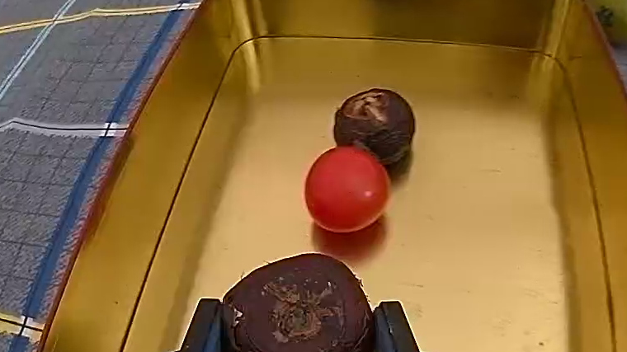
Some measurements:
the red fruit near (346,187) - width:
3.0 cm
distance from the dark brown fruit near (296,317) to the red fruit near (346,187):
7.6 cm
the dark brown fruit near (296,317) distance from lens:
10.6 cm
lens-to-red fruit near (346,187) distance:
17.4 cm
